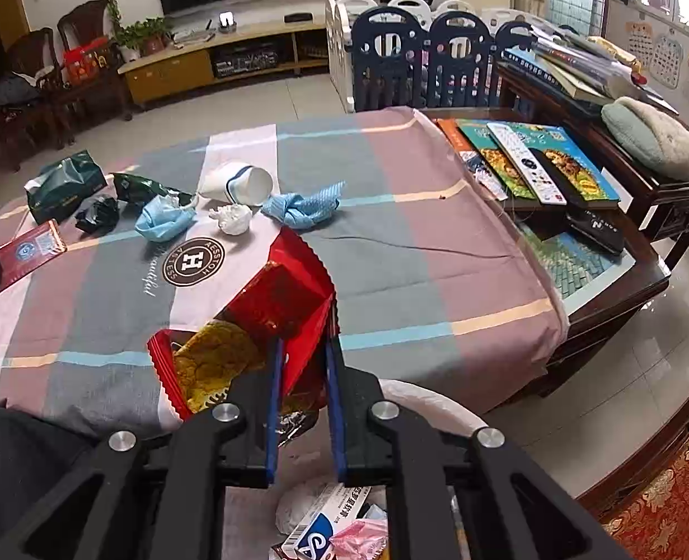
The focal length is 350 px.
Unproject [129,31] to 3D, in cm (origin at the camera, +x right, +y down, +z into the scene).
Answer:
(-142.4, -169.3, 154.4)

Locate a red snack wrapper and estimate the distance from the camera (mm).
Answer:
(256, 326), 116 mm

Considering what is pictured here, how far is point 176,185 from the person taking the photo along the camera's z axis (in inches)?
19.57

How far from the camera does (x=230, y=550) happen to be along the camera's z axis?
0.242 m

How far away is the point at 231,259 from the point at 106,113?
2788 mm

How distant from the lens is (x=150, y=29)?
1.599m

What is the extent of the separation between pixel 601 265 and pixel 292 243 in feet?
1.496

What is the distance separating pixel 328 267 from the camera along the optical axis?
15.03 inches

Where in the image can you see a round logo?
(194, 262)

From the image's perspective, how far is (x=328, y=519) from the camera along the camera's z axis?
0.314 meters

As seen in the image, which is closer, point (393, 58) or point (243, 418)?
point (243, 418)

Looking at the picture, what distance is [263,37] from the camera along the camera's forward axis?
6.053 feet

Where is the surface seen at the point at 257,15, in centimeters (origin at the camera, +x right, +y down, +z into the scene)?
(-60.3, -197.9, 196.9)

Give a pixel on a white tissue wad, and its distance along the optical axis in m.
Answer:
(230,220), 0.396 m

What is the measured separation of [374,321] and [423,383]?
0.255 feet

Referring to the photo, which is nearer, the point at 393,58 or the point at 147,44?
the point at 393,58

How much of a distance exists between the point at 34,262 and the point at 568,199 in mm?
816

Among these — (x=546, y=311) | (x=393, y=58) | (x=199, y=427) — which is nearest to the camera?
(x=199, y=427)

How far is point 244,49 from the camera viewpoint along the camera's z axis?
1.866m

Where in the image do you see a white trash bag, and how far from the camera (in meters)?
[312,539], 0.285 meters

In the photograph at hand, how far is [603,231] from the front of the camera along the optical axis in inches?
15.35
